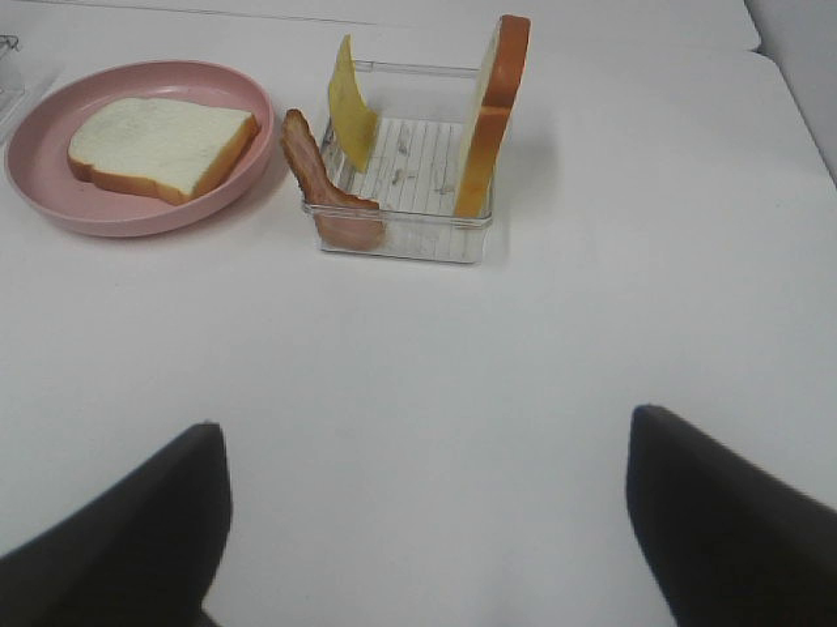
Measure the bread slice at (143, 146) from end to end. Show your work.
True span: about 12.7 cm
Edge pixels: (73, 136), (235, 161)
Apparent span = sqrt((235 - 73)^2 + (161 - 136)^2) = 164 px
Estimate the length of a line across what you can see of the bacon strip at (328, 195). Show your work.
True span: about 9.7 cm
Edge pixels: (281, 139), (372, 247)
Apparent span = sqrt((372 - 281)^2 + (247 - 139)^2) = 141 px
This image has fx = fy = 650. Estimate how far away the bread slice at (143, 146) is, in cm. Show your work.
Distance from the camera = focal length * true span / apparent span = 650 * 12.7 / 164 = 50.3 cm
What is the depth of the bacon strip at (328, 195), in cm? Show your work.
Distance from the camera = focal length * true span / apparent span = 650 * 9.7 / 141 = 44.7 cm
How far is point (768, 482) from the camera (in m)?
0.088
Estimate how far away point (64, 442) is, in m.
0.383
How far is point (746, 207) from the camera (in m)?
0.520
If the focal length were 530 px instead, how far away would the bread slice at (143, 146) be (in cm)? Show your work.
Distance from the camera = focal length * true span / apparent span = 530 * 12.7 / 164 = 41.0 cm
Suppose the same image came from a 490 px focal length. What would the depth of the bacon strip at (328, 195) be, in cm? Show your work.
Distance from the camera = focal length * true span / apparent span = 490 * 9.7 / 141 = 33.7 cm
